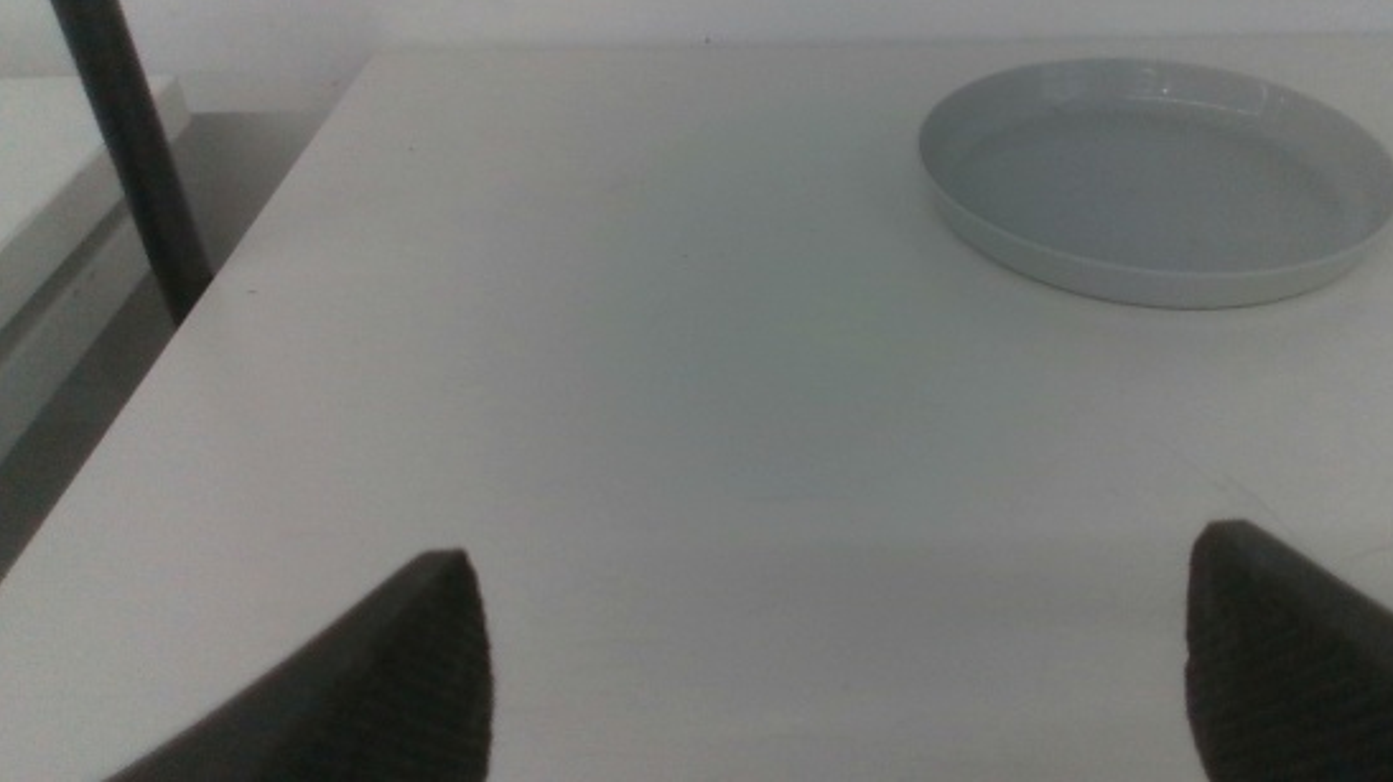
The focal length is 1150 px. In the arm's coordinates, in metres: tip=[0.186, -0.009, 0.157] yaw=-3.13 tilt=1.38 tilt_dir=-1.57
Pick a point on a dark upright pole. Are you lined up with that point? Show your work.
Dark upright pole: pixel (110, 82)
Spot straight below the gripper: below the image
Error right in the image ≈ -0.239 m
Error up in the image ≈ 0.301 m
Image right, in the arm's axes = (cos(yaw), sin(yaw)) = (cos(-3.13), sin(-3.13)) = (-1.000, -0.012)
Image up, in the arm's axes = (-sin(yaw), cos(yaw)) = (0.012, -1.000)
Move = error right * image right + error up * image up = -0.239 * (-1.000, -0.012) + 0.301 * (0.012, -1.000) = (0.243, -0.298) m
Goal = tip + move = (0.186, -0.009) + (0.243, -0.298) = (0.429, -0.307) m
Length of the move = sqrt(0.243^2 + (-0.298)^2) = 0.385 m
Lined up (within 0.02 m)? 0.385 >= 0.02, so no
